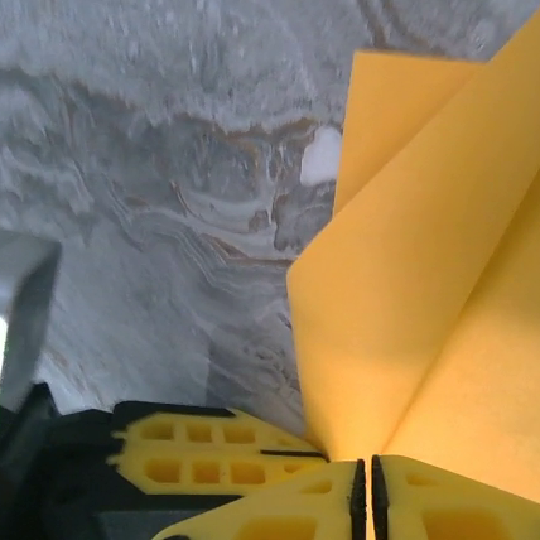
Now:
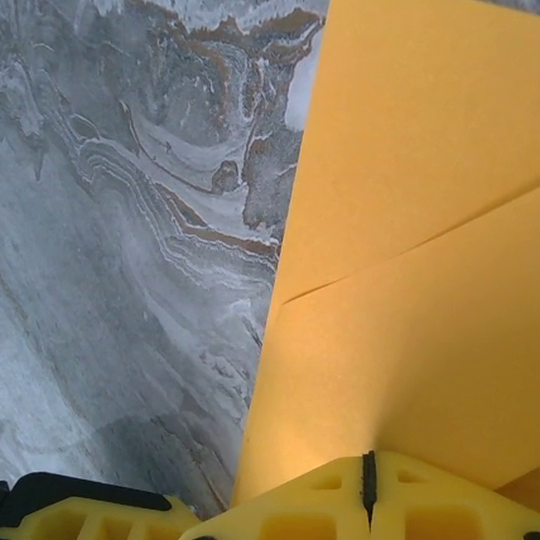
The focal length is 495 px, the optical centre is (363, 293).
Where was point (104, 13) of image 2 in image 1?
[155, 124]
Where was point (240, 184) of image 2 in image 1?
[270, 224]
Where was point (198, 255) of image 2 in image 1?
[239, 277]
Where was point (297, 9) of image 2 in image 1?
[303, 118]
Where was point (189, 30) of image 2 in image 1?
[227, 132]
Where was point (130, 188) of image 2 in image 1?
[179, 240]
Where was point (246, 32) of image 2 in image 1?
[269, 132]
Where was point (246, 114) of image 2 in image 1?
[272, 180]
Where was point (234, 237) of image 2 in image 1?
[267, 260]
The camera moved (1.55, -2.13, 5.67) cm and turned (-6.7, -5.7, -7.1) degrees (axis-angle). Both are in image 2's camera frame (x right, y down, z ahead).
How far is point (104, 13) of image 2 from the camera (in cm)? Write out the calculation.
Match in image 1: (155, 124)
Lens distortion: small
With the camera's turn undone = (155, 124) rotated by (6.7, 5.7, 7.1) degrees = (228, 41)
Parallax in x = 228 - 104 = 124 px
Pixels from centre = 228 - 363 = -135 px
Depth = (focal length · move right - pixels from centre · move ahead) / parallax = (495 · 1.55 - (-135) · 5.67) / 124 = (767.25 - (-765.45)) / 124 = 1532.7 / 124 = 12.4 cm
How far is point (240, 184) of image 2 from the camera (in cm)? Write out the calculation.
Match in image 1: (270, 224)
Lens distortion: small
With the camera's turn undone = (270, 224) rotated by (6.7, 5.7, 7.1) degrees = (331, 157)
Parallax in x = 331 - 240 = 91 px
Pixels from centre = 331 - 363 = -32 px
Depth = (focal length · move right - pixels from centre · move ahead) / parallax = (495 · 1.55 - (-32) · 5.67) / 91 = (767.25 - (-181.44)) / 91 = 948.69 / 91 = 10.4 cm
